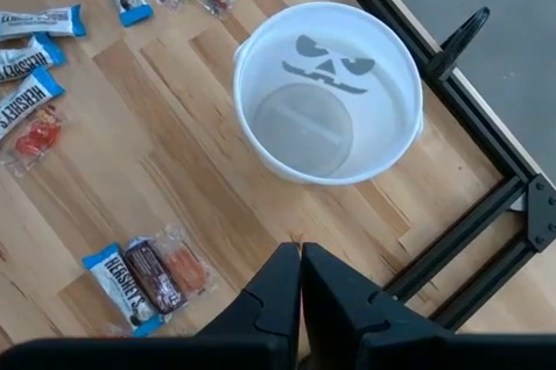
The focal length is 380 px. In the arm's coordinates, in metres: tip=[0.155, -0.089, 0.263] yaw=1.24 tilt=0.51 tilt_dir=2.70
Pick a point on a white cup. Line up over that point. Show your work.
White cup: at (329, 91)
Going straight down, the gripper lands at: (262, 253)
Offset right in the picture ≈ 0.069 m
Offset up in the picture ≈ 0.171 m
Picture right, in the arm's axes = (cos(yaw), sin(yaw)) = (cos(1.24), sin(1.24)) = (0.325, 0.946)
Picture up, in the arm's axes = (-sin(yaw), cos(yaw)) = (-0.946, 0.325)
Move = offset right * picture right + offset up * picture up = 0.069 * (0.325, 0.946) + 0.171 * (-0.946, 0.325) = (-0.139, 0.121) m
New position = tip + move = (0.155, -0.089) + (-0.139, 0.121) = (0.016, 0.032) m
Length of the move = sqrt((-0.139)^2 + 0.121^2) = 0.184 m
Lined up before the move (within 0.02 m)? 0.184 >= 0.02, so no
